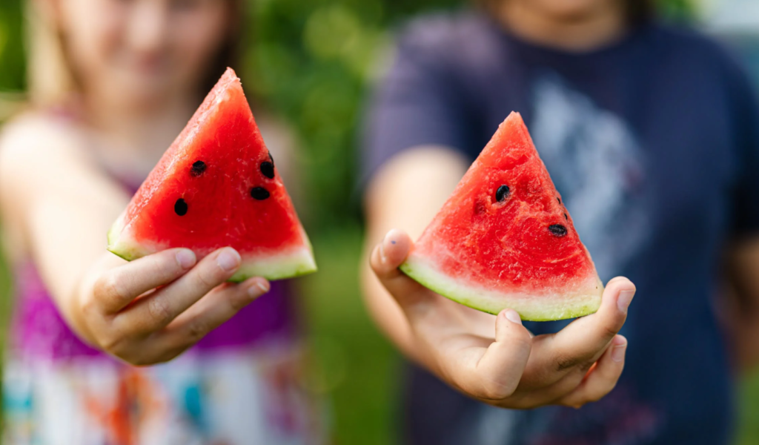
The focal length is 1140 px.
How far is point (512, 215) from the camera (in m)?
0.659
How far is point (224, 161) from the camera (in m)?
0.652
